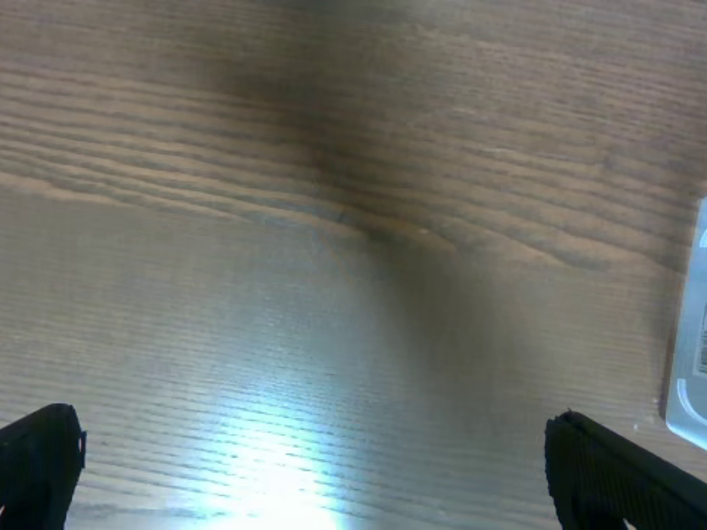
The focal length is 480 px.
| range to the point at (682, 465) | 0.338 metres |
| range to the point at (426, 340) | 0.318 metres |
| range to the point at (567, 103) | 0.334 metres |
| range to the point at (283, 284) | 0.307 metres |
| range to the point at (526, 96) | 0.331 metres |
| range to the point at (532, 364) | 0.327 metres |
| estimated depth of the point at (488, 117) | 0.327 metres |
